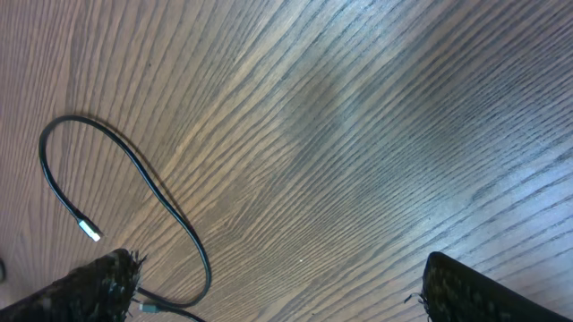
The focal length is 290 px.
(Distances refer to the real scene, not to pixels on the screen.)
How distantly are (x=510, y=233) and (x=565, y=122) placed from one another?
0.073 m

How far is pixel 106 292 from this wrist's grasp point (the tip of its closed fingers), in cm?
5.1

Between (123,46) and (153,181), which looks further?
(153,181)

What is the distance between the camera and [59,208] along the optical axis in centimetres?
34.9

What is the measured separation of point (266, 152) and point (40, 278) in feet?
1.580

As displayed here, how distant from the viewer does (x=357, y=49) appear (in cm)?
16.7

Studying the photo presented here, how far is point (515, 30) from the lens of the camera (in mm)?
140

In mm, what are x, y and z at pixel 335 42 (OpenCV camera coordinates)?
(30, -69, 170)

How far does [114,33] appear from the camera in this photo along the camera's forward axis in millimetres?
218

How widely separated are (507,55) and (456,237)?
0.117m

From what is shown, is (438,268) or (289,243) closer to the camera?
(438,268)

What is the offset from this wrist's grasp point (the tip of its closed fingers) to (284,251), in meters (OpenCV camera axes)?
(0.001, 0.046, 0.159)

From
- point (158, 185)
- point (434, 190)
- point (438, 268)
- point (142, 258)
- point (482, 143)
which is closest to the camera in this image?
point (438, 268)

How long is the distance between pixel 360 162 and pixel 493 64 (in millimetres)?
90

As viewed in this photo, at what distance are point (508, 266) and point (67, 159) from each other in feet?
1.310

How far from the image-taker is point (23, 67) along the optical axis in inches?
10.47

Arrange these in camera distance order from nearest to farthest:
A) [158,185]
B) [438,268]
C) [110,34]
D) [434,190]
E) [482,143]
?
[438,268]
[482,143]
[434,190]
[110,34]
[158,185]

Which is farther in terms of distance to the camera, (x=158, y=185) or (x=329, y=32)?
(x=158, y=185)

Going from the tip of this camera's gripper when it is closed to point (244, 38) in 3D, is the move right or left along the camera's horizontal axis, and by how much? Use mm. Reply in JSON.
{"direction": "left", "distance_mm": 25}

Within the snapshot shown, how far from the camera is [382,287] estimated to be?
23.4 cm

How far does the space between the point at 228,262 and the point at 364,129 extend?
189mm

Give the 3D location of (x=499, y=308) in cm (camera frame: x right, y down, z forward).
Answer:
(4.8, 3.3, 6.5)

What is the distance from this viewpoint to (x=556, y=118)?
5.88 inches

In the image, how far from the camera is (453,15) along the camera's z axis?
0.479ft

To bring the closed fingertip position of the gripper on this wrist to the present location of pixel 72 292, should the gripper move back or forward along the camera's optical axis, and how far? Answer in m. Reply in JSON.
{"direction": "back", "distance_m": 0.029}

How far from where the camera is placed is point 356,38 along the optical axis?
6.50 inches

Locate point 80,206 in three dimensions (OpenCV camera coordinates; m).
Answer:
(-0.235, 0.053, 0.331)
